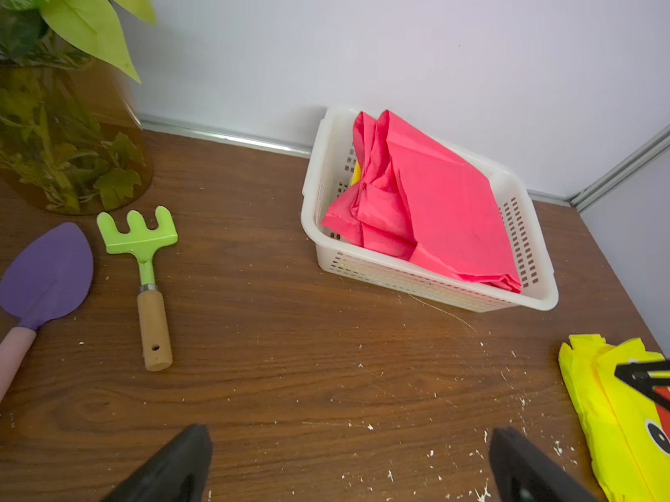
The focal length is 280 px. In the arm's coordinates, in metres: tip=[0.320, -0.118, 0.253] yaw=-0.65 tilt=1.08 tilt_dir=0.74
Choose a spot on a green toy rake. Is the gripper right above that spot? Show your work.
Green toy rake: at (140, 235)
Where the gripper would land: (275, 453)
Error right in the picture: about -0.189 m
Error up in the picture: about 0.203 m
Picture right, in the arm's axes = (cos(yaw), sin(yaw)) = (cos(-0.65), sin(-0.65)) = (0.796, -0.605)
Picture up, in the arm's axes = (-sin(yaw), cos(yaw)) = (0.605, 0.796)
Move = error right * picture right + error up * picture up = -0.189 * (0.796, -0.605) + 0.203 * (0.605, 0.796) = (-0.028, 0.276) m
Goal = tip + move = (0.320, -0.118) + (-0.028, 0.276) = (0.292, 0.158) m
Length of the move = sqrt((-0.028)^2 + 0.276^2) = 0.277 m
Lined up (within 0.02 m)? 0.277 >= 0.02, so no
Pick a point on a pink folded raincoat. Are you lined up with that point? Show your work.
Pink folded raincoat: at (436, 208)
Where the gripper would land: (275, 453)
Error right in the picture: about 0.150 m
Error up in the picture: about 0.245 m
Picture right, in the arm's axes = (cos(yaw), sin(yaw)) = (cos(-0.65), sin(-0.65)) = (0.796, -0.605)
Picture up, in the arm's axes = (-sin(yaw), cos(yaw)) = (0.605, 0.796)
Move = error right * picture right + error up * picture up = 0.150 * (0.796, -0.605) + 0.245 * (0.605, 0.796) = (0.268, 0.104) m
Goal = tip + move = (0.320, -0.118) + (0.268, 0.104) = (0.588, -0.014) m
Length of the move = sqrt(0.268^2 + 0.104^2) = 0.287 m
Lined up (within 0.02 m)? 0.287 >= 0.02, so no
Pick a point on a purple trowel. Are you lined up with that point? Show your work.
Purple trowel: at (44, 279)
Where the gripper would land: (275, 453)
Error right in the picture: about -0.258 m
Error up in the picture: about 0.143 m
Picture right, in the arm's axes = (cos(yaw), sin(yaw)) = (cos(-0.65), sin(-0.65)) = (0.796, -0.605)
Picture up, in the arm's axes = (-sin(yaw), cos(yaw)) = (0.605, 0.796)
Move = error right * picture right + error up * picture up = -0.258 * (0.796, -0.605) + 0.143 * (0.605, 0.796) = (-0.119, 0.270) m
Goal = tip + move = (0.320, -0.118) + (-0.119, 0.270) = (0.201, 0.152) m
Length of the move = sqrt((-0.119)^2 + 0.270^2) = 0.295 m
Lined up (within 0.02 m)? 0.295 >= 0.02, so no
